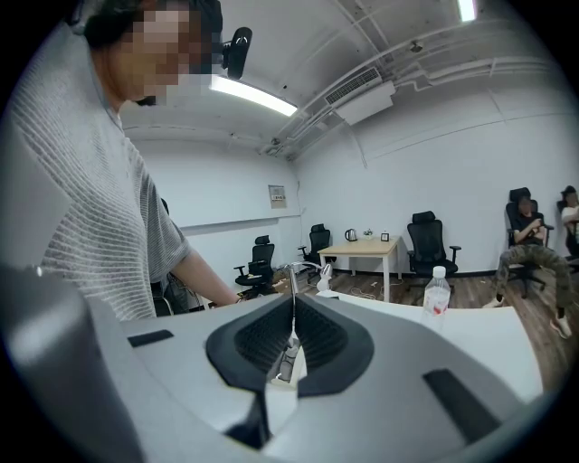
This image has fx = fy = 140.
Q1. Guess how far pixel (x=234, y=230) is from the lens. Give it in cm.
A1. 258.9cm

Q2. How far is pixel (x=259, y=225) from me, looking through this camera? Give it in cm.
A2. 292.7cm

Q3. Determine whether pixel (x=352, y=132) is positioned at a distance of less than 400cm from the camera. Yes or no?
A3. yes

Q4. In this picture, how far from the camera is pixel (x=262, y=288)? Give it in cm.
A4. 247.7cm

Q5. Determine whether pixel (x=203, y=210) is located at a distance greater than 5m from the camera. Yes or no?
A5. no

